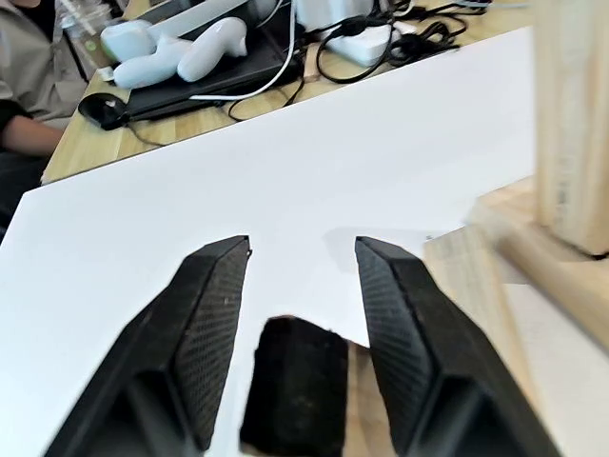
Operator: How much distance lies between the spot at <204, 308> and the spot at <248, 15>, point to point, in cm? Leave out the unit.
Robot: 58.7
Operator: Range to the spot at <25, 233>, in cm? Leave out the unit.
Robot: 32.8
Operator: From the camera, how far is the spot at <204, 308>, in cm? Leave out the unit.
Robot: 6.4
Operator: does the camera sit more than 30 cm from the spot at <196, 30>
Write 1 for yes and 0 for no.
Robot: 1
